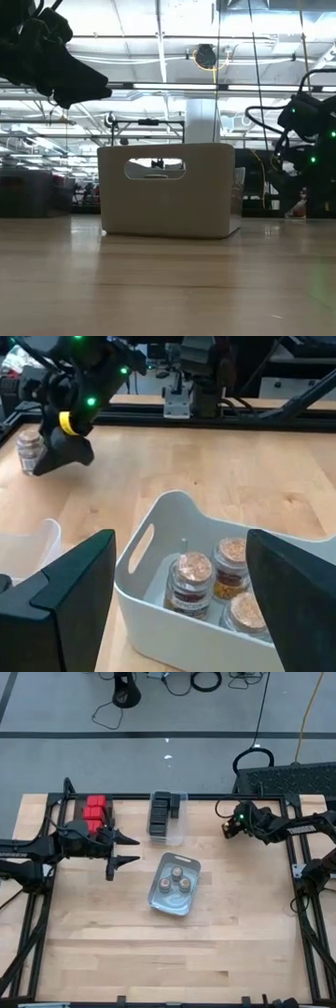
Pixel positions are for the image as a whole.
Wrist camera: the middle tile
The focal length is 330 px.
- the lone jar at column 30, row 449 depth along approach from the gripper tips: 38 centimetres
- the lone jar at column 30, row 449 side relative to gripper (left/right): left
